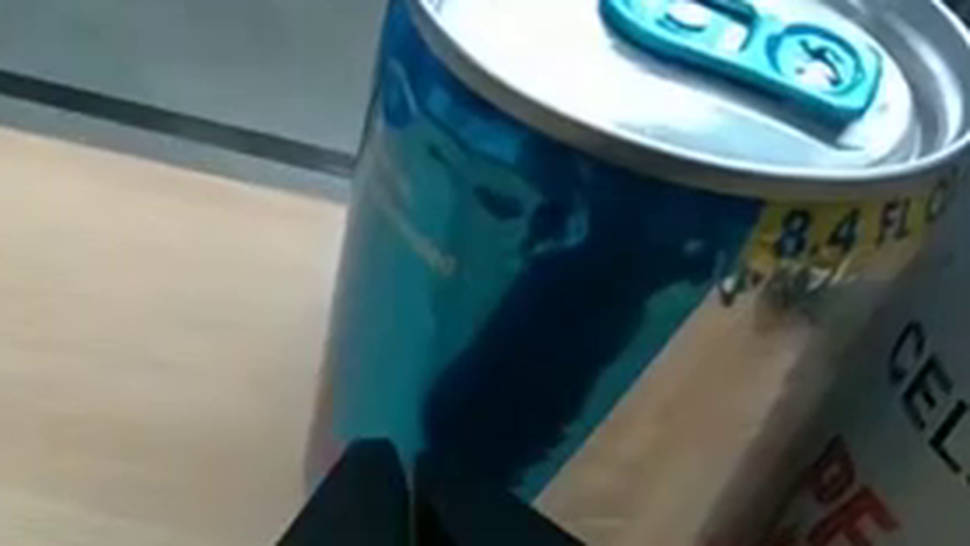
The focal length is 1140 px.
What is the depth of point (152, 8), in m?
2.25
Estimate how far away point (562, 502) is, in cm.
11.1
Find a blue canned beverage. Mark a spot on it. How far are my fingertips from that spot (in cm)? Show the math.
Where the fingertips would meet: at (437, 487), depth ≈ 10.9 cm
Blue canned beverage: at (681, 113), depth ≈ 9.4 cm
Forward = object depth − fingertip depth = 9.4 − 10.9 = -1.5 cm
Right of the fingertips ≈ 1.9 cm
Down from the fingertips ≈ -3.3 cm
Distance = √(forward² + right² + down²) = √((-1.5)² + 1.9² + (-3.3)²) = 4.1 cm
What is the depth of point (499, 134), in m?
0.09
